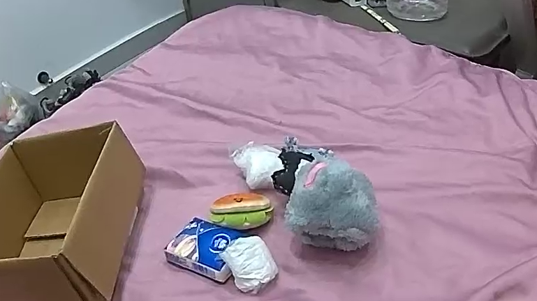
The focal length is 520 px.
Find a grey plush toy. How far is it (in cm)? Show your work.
Pixel: (331, 209)
Opposite edges: (290, 196), (376, 209)
Apparent span = √((376 − 290)² + (209 − 196)²) = 87 px
Physical span ≈ 7.3 cm
Distance = focal length × physical span ÷ apparent span = 520 × 7.3 ÷ 87 = 43.6 cm
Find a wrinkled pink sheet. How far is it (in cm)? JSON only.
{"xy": [524, 199], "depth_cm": 47.7}
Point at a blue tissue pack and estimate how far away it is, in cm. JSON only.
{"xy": [195, 250], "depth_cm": 46.9}
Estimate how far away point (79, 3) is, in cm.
160.9
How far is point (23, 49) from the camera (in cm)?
153.0
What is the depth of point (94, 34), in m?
1.70
